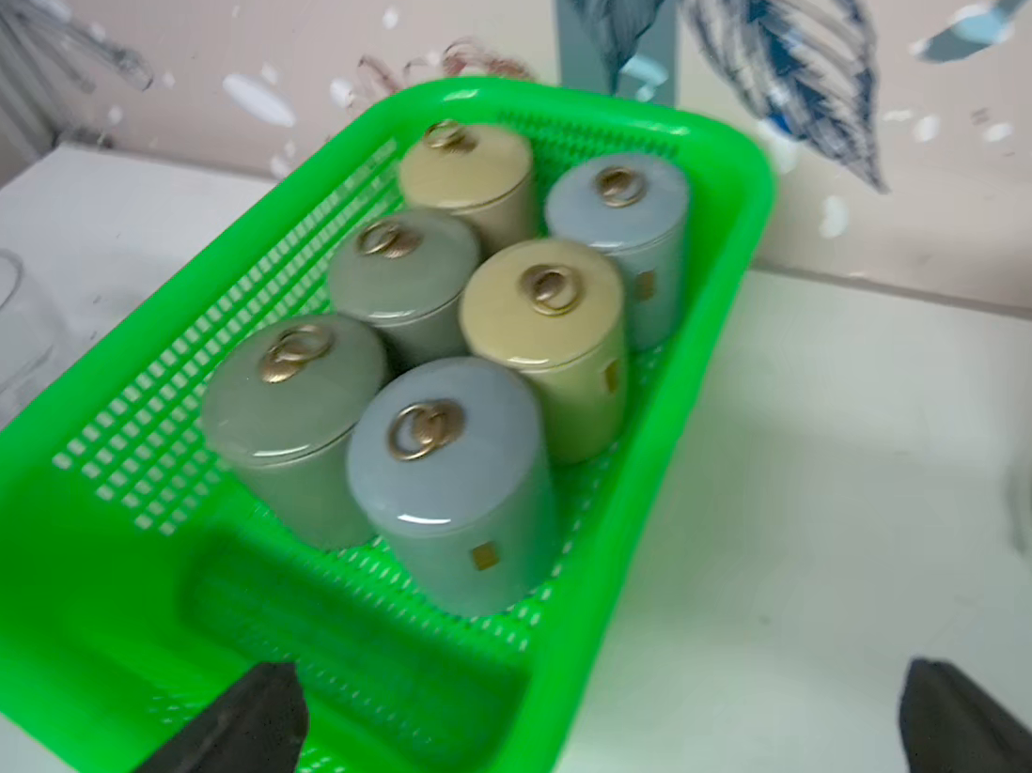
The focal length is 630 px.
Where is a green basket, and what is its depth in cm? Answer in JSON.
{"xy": [107, 578], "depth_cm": 28.8}
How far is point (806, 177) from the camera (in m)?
0.434
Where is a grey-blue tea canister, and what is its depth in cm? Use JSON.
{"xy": [452, 487], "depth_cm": 24.1}
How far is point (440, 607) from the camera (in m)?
0.295
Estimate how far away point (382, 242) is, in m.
0.324
